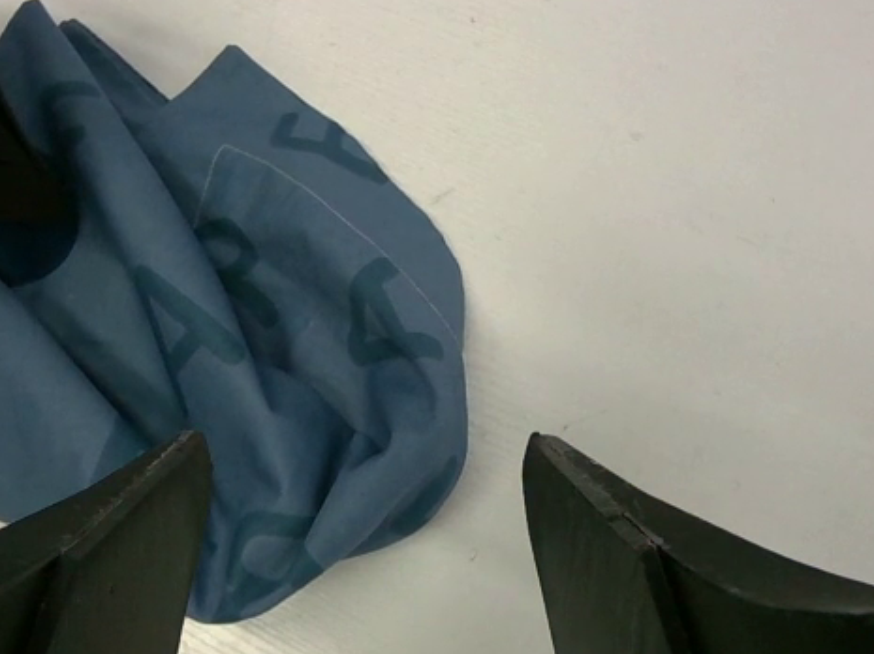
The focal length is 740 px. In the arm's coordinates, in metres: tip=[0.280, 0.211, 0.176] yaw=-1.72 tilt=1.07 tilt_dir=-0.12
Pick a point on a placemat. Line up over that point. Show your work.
Placemat: pixel (239, 350)
Spot straight below the gripper: (385, 476)
Error right in the picture ≈ -0.053 m
Error up in the picture ≈ 0.046 m
Picture right, in the arm's axes = (cos(yaw), sin(yaw)) = (cos(-1.72), sin(-1.72)) = (-0.149, -0.989)
Picture up, in the arm's axes = (-sin(yaw), cos(yaw)) = (0.989, -0.149)
Move = error right × picture right + error up × picture up = -0.053 × (-0.149, -0.989) + 0.046 × (0.989, -0.149) = (0.053, 0.046) m
Target = tip + move = (0.280, 0.211) + (0.053, 0.046) = (0.333, 0.257) m
Distance to move = √(0.053² + 0.046²) = 0.070 m
Lined up before moving (within 0.02 m)? 0.070 ≥ 0.02, so no
